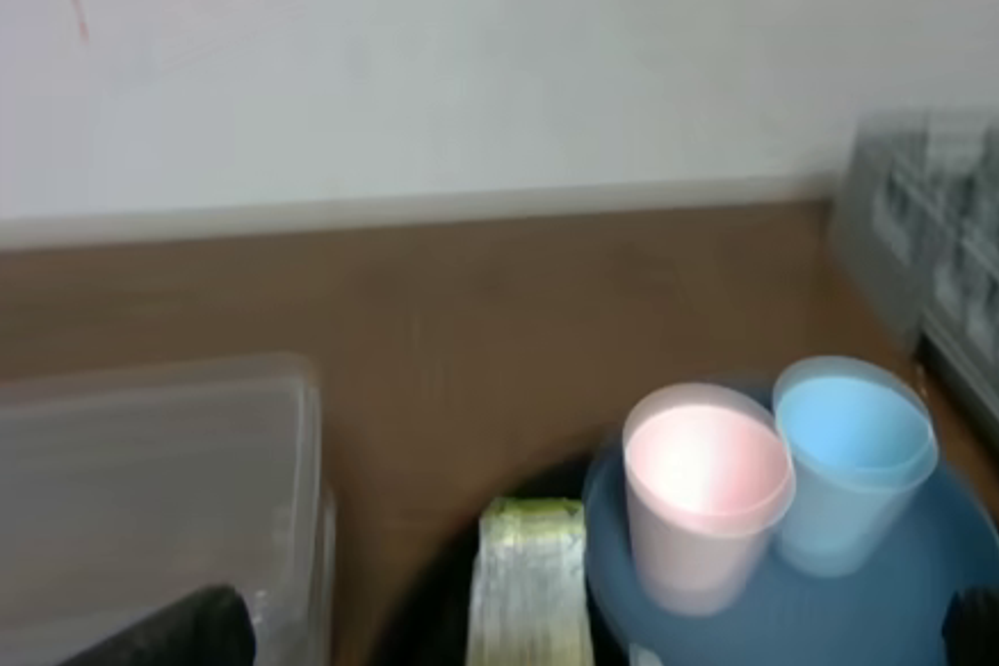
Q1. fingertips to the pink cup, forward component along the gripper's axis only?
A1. For the fingertips to be even with the pink cup, the arm must advance 9.5 in.

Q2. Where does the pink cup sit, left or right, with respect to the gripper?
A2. Horizontally, the pink cup is offset from the gripper to the right.

